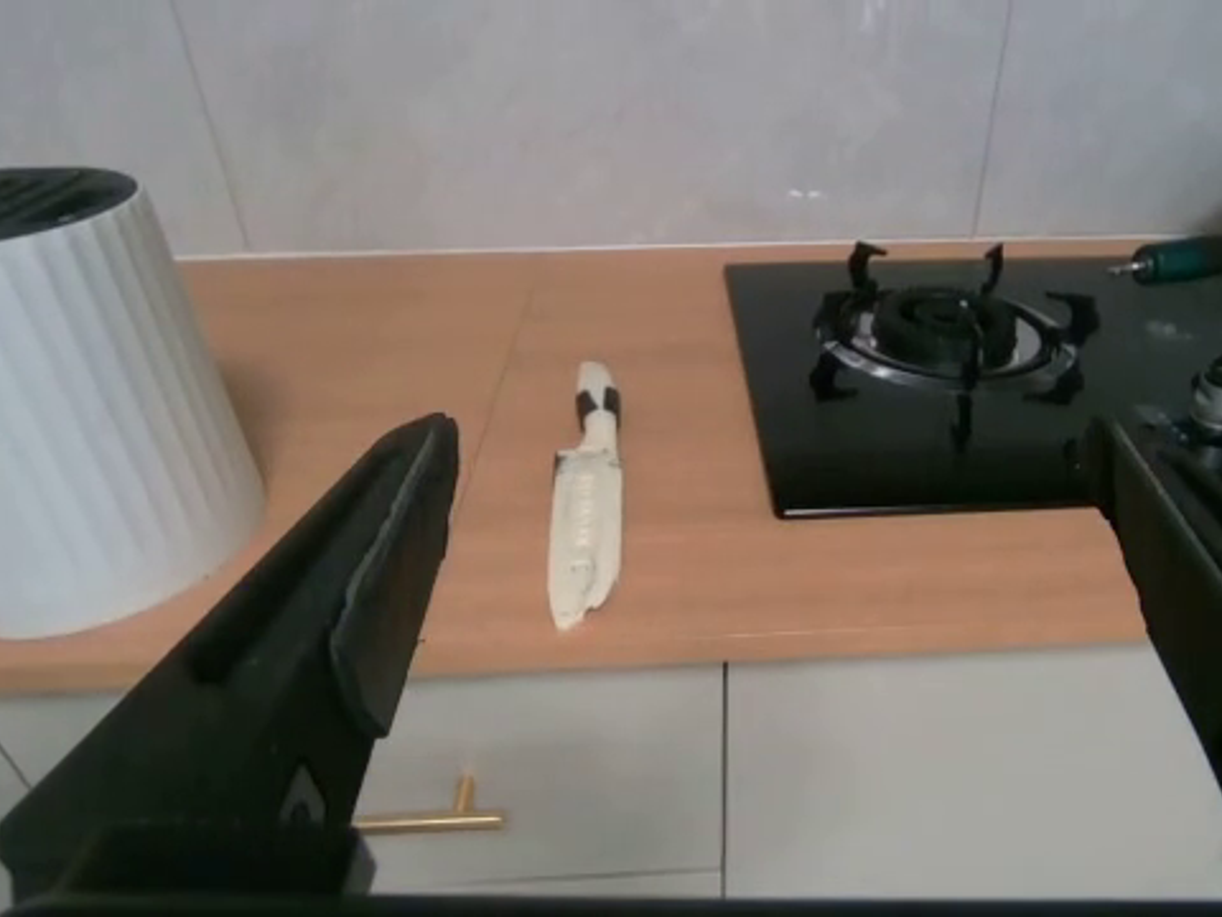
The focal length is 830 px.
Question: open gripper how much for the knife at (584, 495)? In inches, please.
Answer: 1.5

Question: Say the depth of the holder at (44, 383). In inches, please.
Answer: 14.4

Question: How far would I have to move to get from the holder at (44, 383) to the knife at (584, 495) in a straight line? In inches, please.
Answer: 10.0

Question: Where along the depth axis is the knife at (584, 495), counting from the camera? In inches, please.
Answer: 18.4

